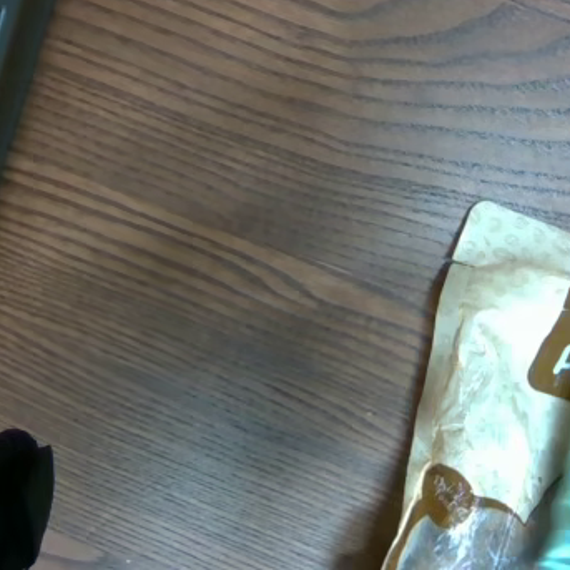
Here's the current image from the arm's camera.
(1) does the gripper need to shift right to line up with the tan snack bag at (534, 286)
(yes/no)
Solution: Yes
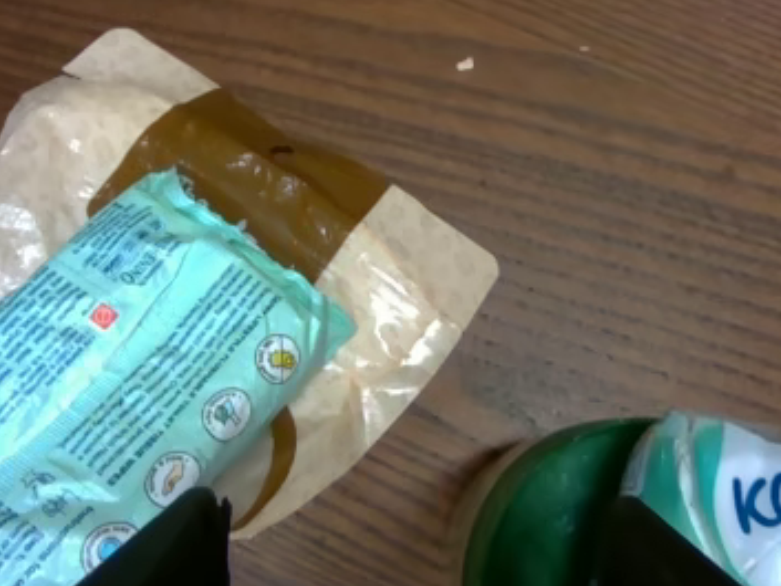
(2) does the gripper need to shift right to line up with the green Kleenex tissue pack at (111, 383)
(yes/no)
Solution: No
